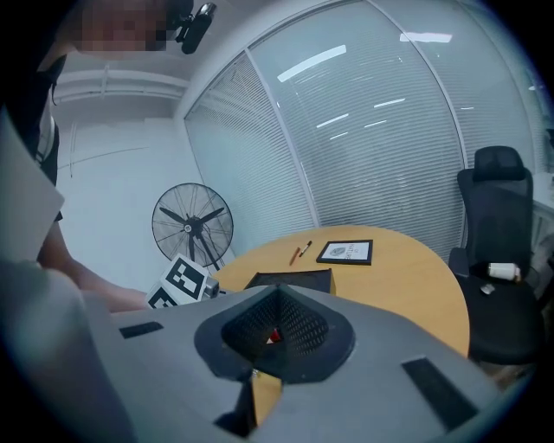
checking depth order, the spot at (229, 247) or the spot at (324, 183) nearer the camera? the spot at (324, 183)
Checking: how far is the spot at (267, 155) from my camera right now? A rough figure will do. 90 centimetres
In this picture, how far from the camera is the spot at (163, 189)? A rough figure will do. 112 centimetres
